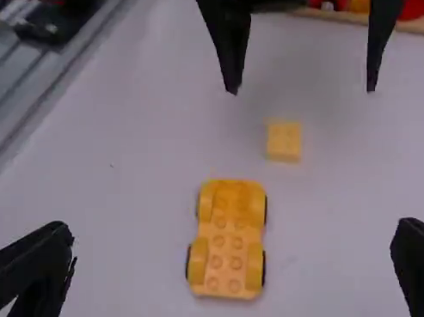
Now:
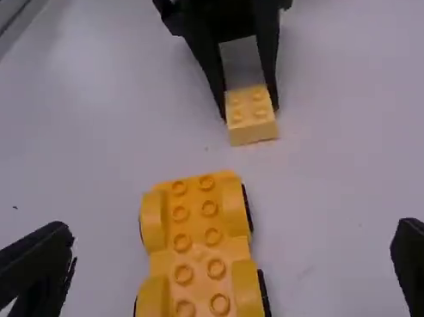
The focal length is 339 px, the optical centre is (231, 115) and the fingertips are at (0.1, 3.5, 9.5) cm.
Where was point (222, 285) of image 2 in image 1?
[240, 253]
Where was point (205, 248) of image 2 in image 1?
[234, 229]
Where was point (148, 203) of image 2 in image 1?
[205, 189]
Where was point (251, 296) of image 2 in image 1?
[256, 264]
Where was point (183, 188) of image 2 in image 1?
[227, 187]
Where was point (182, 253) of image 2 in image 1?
[220, 228]
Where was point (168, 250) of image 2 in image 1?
[211, 223]
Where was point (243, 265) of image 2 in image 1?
[255, 246]
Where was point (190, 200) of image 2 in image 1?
[230, 195]
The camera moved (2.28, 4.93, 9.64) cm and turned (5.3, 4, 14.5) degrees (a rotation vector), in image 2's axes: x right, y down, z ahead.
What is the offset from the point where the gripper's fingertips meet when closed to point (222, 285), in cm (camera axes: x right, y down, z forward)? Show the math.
Match in image 1: (240, 253)
Lens distortion: small
Without the rotation = (240, 253) rotated by (-5.3, -4, -14.5) degrees = (256, 286)
Parallax in x = 256 - 222 = 34 px
Pixels from centre = 256 - 231 = 25 px
Depth = (focal length * move right - pixels from centre * move ahead) / parallax = (339 * 2.28 - 25 * 9.64) / 34 = (772.92 - 241) / 34 = 531.92 / 34 = 15.6 cm
Right of the camera = (x - centre x) * depth / focal length = (222 - 231) * 15.6 / 339 = -0.4 cm
Down from the camera = (y - centre y) * depth / focal length = (285 - 115) * 15.6 / 339 = 7.8 cm
From the fingertips = (right, down, depth) - fingertips = (-0.4, 7.8, 15.6) - (0.1, 3.5, 9.5) = (-0.5, 4.3, 6.1) cm
Between the fingers? no
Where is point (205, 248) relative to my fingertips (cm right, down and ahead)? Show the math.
Match in image 1: (234, 229)
Lens distortion: small
Without the rotation = (234, 229) rotated by (-5.3, -4, -14.5) degrees = (244, 263)
Parallax in x = 244 - 205 = 39 px
Pixels from centre = 244 - 231 = 13 px
Depth = (focal length * move right - pixels from centre * move ahead) / parallax = (339 * 2.28 - 13 * 9.64) / 39 = (772.92 - 125.32) / 39 = 647.6 / 39 = 16.6 cm
Right of the camera = (x - centre x) * depth / focal length = (205 - 231) * 16.6 / 339 = -1.3 cm
Down from the camera = (y - centre y) * depth / focal length = (248 - 115) * 16.6 / 339 = 6.5 cm
From the fingertips = (right, down, depth) - fingertips = (-1.3, 6.5, 16.6) - (0.1, 3.5, 9.5) = (-1.4, 3.0, 7.1) cm
Between the fingers? no
